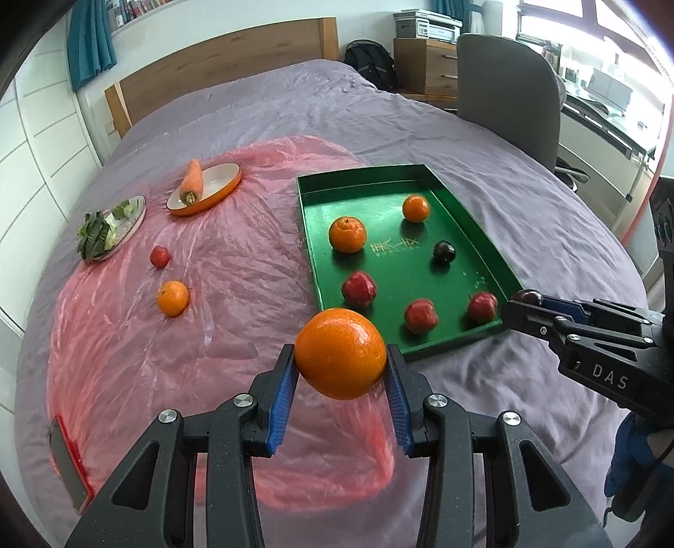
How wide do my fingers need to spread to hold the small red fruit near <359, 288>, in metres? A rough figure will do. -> 0.03 metres
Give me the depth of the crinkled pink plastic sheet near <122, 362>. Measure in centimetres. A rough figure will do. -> 23 centimetres
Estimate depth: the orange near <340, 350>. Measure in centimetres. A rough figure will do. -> 10 centimetres
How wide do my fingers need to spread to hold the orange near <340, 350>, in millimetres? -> 38 millimetres
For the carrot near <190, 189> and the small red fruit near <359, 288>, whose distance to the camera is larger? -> the carrot
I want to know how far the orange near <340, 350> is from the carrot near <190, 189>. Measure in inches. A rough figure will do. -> 18 inches
